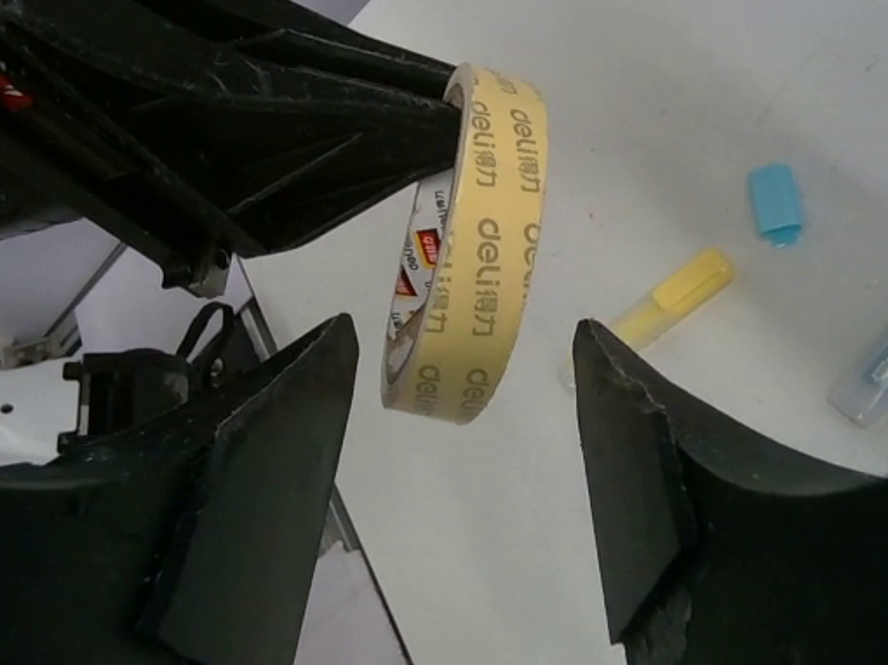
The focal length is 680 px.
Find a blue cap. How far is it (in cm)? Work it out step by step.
Location: (777, 201)
Endpoints: (770, 164), (783, 245)
Apparent size = sqrt((783 - 770)^2 + (245 - 164)^2) = 82 px
True size: about 4.6 cm
Depth = focal length * true size / apparent size = 680 * 4.6 / 82 = 38.1 cm
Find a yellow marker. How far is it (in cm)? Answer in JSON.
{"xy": [676, 296], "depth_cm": 39.0}
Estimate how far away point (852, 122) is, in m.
0.382
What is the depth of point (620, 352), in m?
0.121
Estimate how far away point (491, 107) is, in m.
0.147
